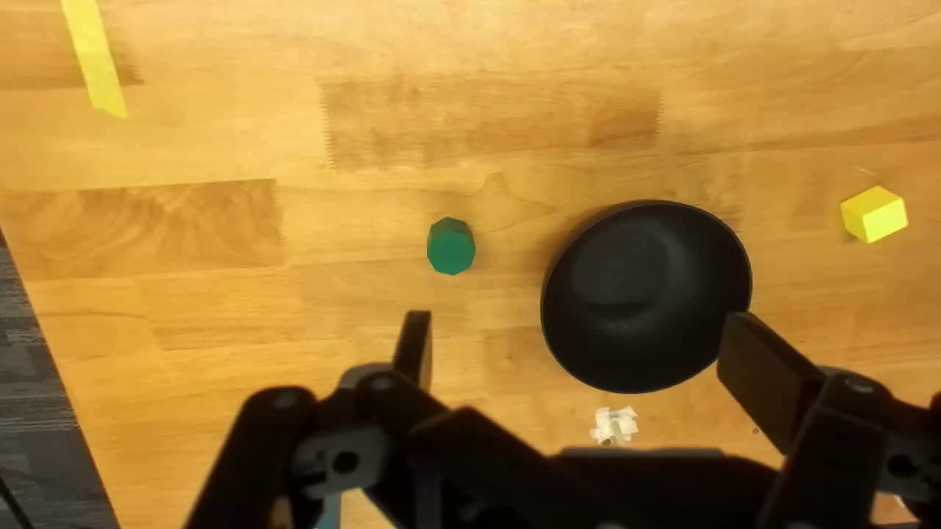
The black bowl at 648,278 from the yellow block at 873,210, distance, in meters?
0.189 m.

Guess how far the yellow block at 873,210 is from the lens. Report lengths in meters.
0.453 m.

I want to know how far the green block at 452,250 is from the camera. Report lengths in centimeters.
43.0 cm.

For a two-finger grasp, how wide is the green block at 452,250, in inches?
1.5 in.

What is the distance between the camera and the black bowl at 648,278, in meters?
0.491 m.

